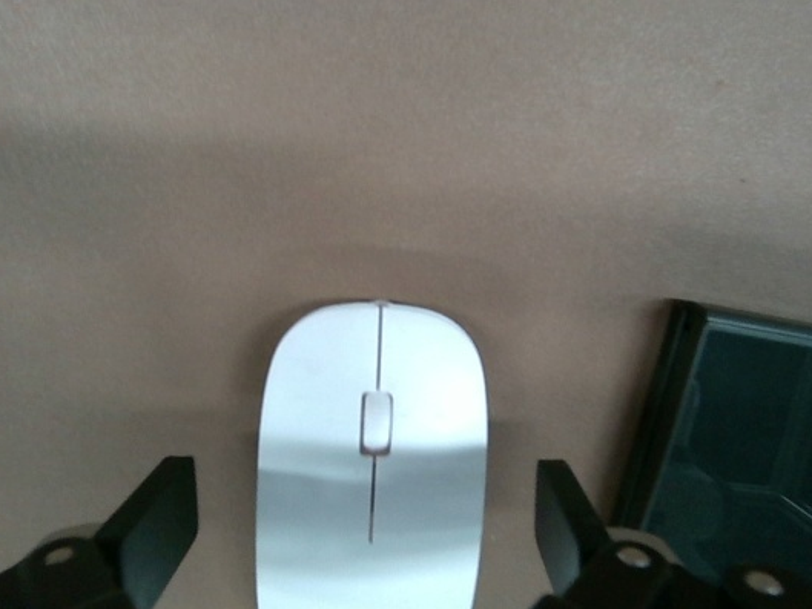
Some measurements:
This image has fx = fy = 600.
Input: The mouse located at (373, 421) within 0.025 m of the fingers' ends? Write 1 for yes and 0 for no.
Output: 0
